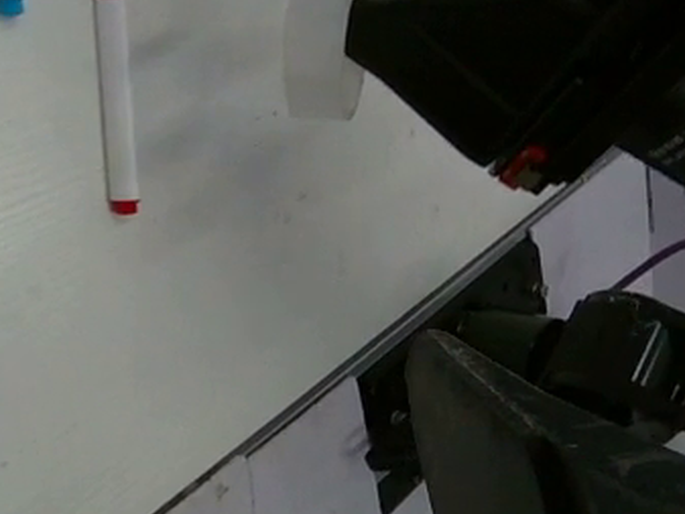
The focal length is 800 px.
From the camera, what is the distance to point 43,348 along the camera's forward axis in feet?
1.063

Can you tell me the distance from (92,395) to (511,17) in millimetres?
230

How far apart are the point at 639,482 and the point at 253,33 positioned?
1.129ft

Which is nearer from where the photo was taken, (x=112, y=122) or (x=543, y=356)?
(x=112, y=122)

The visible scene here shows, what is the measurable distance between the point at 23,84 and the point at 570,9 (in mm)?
201

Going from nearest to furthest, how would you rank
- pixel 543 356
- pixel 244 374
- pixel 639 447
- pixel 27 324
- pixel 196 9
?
1. pixel 639 447
2. pixel 27 324
3. pixel 196 9
4. pixel 244 374
5. pixel 543 356

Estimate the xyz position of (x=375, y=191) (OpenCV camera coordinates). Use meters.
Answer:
(0.018, -0.038, 0.477)

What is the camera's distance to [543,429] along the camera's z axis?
0.098 meters

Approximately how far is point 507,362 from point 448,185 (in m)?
0.119

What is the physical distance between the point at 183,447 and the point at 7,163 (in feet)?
0.553

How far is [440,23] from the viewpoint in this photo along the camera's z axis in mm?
279

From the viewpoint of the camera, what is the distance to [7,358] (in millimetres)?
311

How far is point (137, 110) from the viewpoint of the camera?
345 millimetres

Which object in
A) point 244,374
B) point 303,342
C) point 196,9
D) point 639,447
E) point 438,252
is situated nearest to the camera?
point 639,447

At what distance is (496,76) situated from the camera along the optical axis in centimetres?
28.0

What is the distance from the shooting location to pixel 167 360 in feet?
1.231

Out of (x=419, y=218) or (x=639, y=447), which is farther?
(x=419, y=218)

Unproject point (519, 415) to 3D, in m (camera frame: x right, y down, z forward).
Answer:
(0.021, 0.020, 0.103)

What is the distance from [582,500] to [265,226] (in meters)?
0.339

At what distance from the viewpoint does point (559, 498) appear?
0.088 m

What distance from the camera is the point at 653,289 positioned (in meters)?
0.802

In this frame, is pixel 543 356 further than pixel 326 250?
Yes

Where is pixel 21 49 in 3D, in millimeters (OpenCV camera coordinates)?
(-126, -82, 300)
